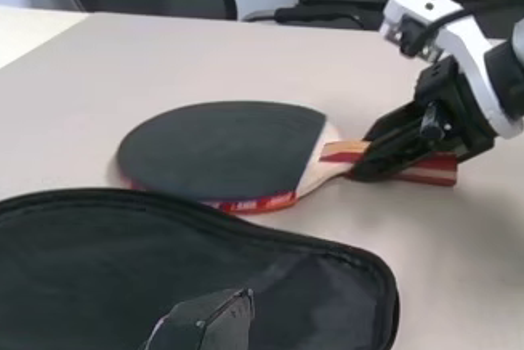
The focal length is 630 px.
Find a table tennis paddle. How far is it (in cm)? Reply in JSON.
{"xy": [231, 156], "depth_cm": 45.3}
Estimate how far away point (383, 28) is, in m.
0.413
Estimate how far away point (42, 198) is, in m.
0.384
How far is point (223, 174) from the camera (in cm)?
43.5
